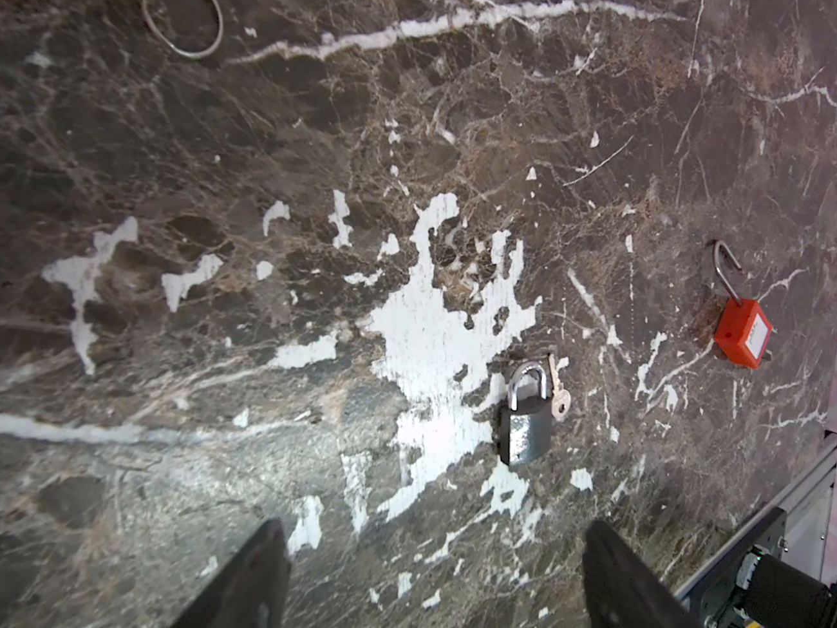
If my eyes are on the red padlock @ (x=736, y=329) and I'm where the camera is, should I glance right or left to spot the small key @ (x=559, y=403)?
left

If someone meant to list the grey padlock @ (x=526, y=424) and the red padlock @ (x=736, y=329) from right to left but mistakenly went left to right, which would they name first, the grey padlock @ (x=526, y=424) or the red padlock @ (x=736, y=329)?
the grey padlock

